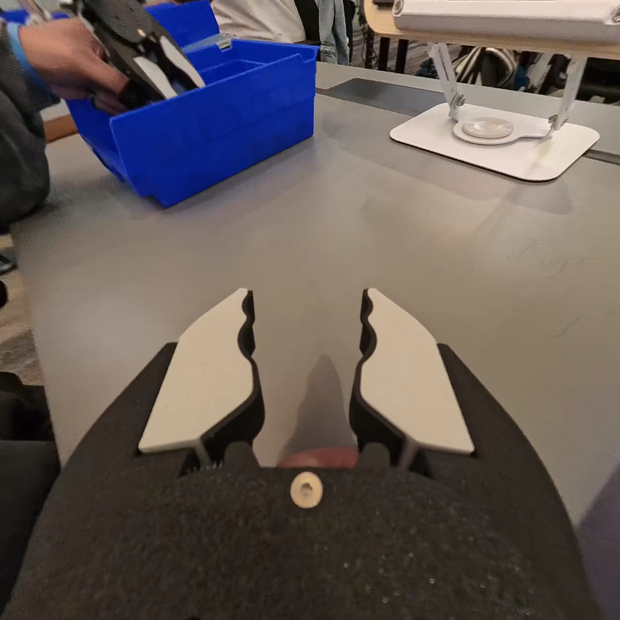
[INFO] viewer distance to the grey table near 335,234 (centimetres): 27.3
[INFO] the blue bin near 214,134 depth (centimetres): 31.8
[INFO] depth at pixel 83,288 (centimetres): 26.1
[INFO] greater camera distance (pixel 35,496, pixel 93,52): pixel 93,52
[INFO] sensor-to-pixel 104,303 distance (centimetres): 24.5
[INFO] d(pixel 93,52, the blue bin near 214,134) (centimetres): 14.1
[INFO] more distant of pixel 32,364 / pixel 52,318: pixel 32,364
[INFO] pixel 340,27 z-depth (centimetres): 106.6
